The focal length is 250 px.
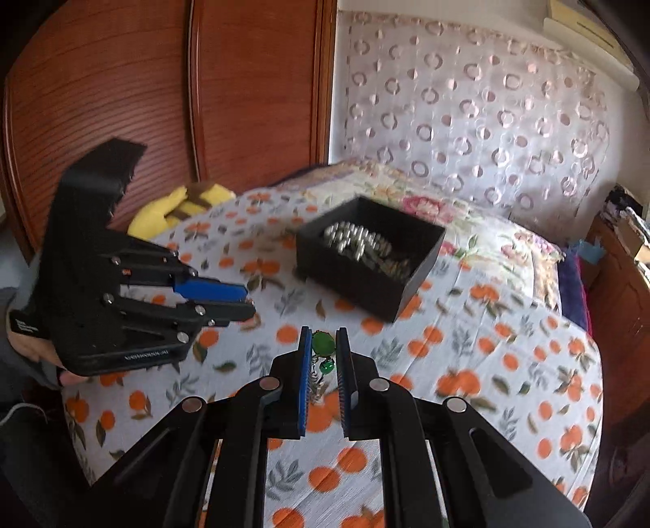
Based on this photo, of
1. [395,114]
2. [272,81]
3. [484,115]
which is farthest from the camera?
[395,114]

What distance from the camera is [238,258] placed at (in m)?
0.309

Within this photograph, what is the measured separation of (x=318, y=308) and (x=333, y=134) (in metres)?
2.352

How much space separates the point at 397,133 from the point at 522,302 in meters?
2.023

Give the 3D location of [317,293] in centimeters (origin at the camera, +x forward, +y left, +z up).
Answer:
(26.7, 0.6, -2.1)

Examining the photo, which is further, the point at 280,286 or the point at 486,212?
the point at 486,212

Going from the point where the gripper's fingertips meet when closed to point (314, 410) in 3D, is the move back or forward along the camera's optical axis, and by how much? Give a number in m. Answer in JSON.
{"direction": "forward", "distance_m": 0.043}

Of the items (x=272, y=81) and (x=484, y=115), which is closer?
(x=272, y=81)

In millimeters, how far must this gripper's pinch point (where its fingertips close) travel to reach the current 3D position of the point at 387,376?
98

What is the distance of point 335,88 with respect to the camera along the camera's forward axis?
1.849 m

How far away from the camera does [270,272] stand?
29.1 cm

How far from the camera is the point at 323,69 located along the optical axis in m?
1.021

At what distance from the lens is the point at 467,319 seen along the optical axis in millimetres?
240

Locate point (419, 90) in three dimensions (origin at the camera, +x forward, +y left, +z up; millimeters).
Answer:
(1480, -758, 1455)

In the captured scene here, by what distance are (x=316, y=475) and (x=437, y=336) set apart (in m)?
0.169

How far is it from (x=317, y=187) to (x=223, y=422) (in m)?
1.052

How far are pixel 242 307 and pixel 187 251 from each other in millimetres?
202

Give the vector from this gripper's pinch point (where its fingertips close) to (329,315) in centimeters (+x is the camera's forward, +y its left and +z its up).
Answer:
(11.6, -0.5, -0.4)

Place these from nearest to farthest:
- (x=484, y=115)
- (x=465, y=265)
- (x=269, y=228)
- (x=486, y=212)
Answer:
(x=465, y=265)
(x=269, y=228)
(x=486, y=212)
(x=484, y=115)

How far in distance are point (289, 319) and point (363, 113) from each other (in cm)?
222.7

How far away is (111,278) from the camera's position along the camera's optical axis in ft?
0.405

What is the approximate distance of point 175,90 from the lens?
580 mm

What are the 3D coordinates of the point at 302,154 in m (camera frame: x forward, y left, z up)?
(1.255, 0.118, 0.652)

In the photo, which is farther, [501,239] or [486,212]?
[486,212]

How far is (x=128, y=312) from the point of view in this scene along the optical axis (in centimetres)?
11.2

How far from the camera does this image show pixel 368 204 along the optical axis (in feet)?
1.067

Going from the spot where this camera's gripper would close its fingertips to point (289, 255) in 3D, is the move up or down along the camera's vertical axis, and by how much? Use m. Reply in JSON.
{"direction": "up", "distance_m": 0.060}
